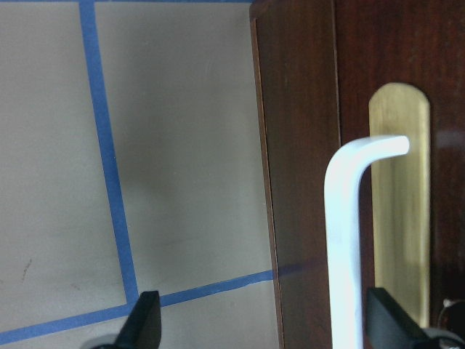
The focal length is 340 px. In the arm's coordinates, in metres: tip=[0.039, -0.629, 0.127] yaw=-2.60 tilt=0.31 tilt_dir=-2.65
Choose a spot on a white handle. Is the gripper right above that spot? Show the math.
White handle: at (344, 232)
Where the gripper would land: (202, 226)
Gap right in the image: about 0.022 m
Gap up in the image: about 0.038 m
Image right, in the arm's axes = (cos(yaw), sin(yaw)) = (cos(-2.60), sin(-2.60)) = (-0.857, -0.516)
Image up, in the arm's axes = (-sin(yaw), cos(yaw)) = (0.516, -0.857)
Move = gap right * image right + gap up * image up = 0.022 * (-0.857, -0.516) + 0.038 * (0.516, -0.857) = (0.001, -0.044) m
New position = tip + move = (0.039, -0.629) + (0.001, -0.044) = (0.040, -0.673) m
Length of the move = sqrt(0.001^2 + (-0.044)^2) = 0.044 m
Lined up (within 0.02 m)? 0.044 >= 0.02, so no
